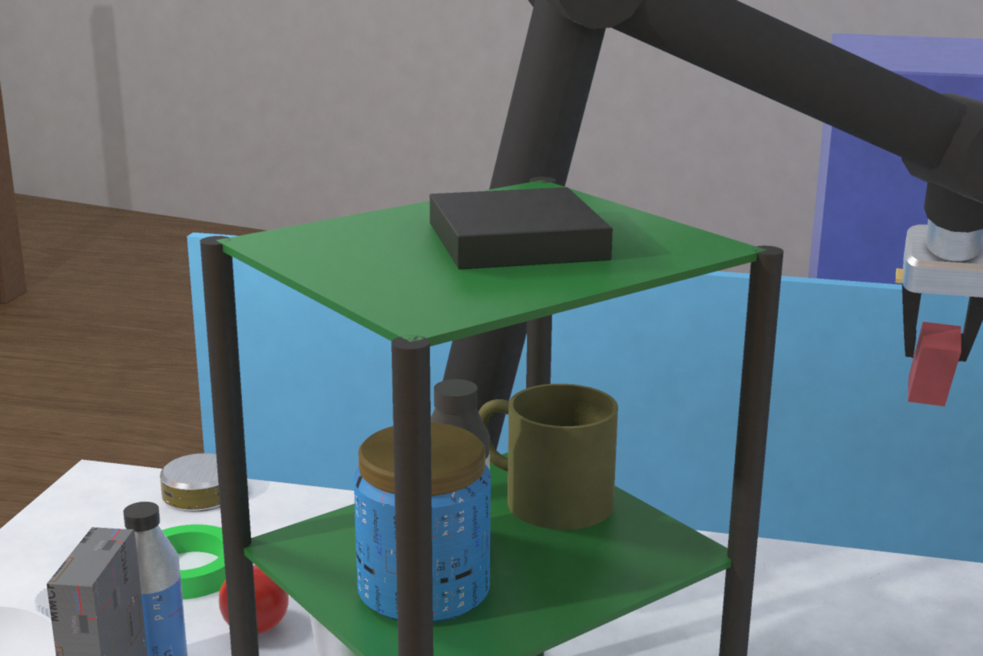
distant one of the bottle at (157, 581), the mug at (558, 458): the bottle
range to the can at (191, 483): 1.43 metres
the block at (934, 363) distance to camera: 1.28 metres
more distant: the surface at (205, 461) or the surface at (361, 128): the surface at (361, 128)
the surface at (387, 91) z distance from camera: 4.58 metres
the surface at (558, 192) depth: 0.88 metres
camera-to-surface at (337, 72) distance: 4.64 metres
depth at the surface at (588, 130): 4.30 metres
